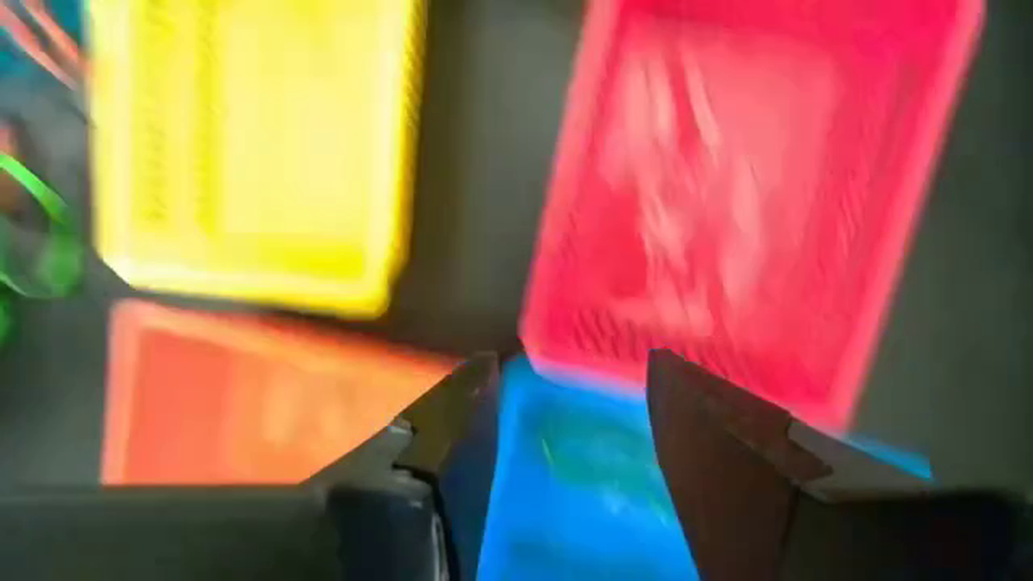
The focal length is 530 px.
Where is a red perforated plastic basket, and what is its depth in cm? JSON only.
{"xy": [759, 107], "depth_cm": 22.1}
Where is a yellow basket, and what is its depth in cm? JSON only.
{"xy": [255, 91], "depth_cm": 24.8}
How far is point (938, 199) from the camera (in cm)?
22.0
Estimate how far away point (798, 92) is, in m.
0.217
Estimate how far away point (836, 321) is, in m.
0.188
